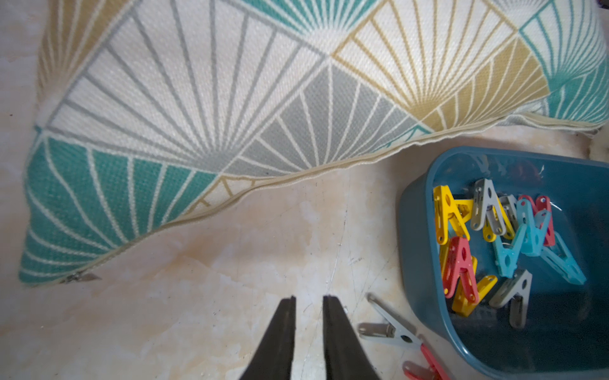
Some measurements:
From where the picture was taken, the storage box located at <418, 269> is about 179 mm away.
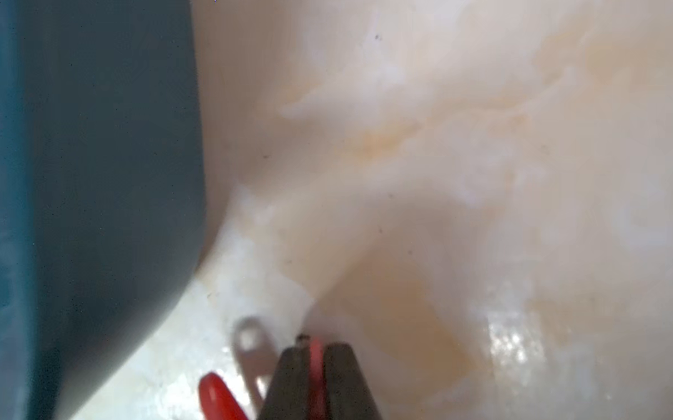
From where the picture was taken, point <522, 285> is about 97 mm away.
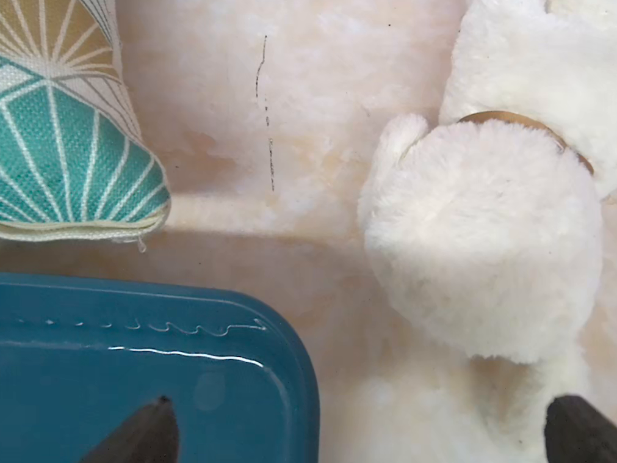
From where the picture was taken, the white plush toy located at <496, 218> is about 167 mm away.
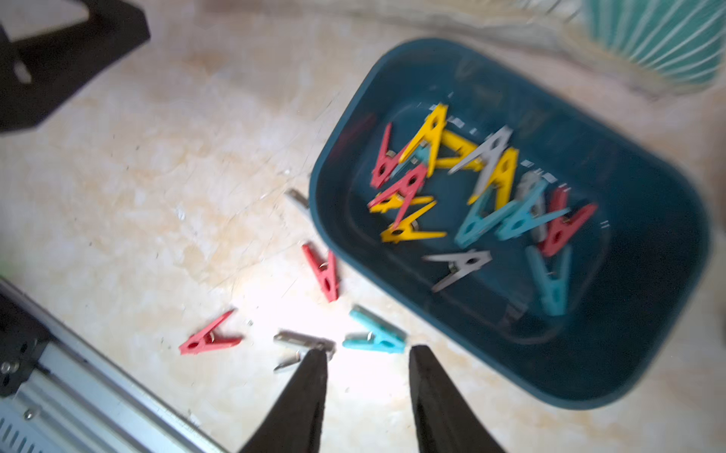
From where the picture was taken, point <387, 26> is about 253 mm away.
